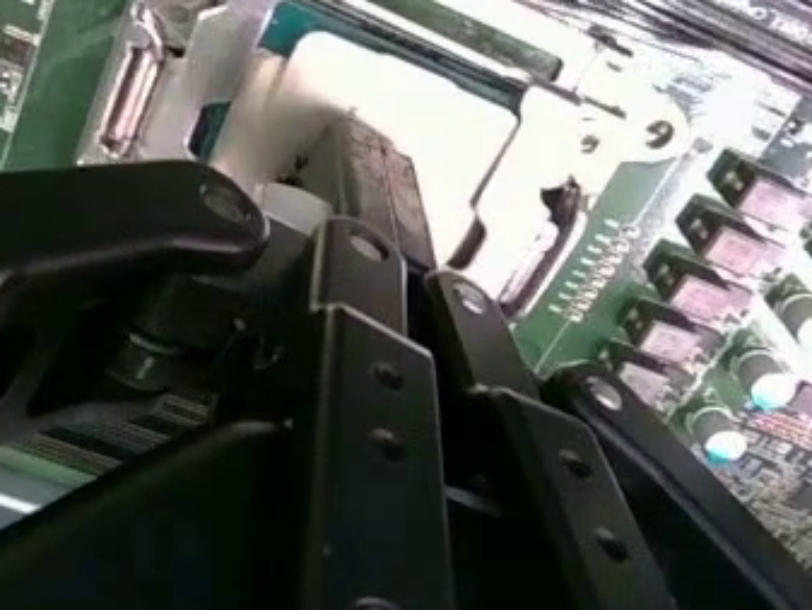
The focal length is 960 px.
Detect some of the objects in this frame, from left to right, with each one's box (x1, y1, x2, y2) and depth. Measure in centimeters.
- cylindrical capacitor: [687, 403, 747, 463], 18.4 cm
- cylindrical capacitor: [730, 347, 800, 412], 17.7 cm

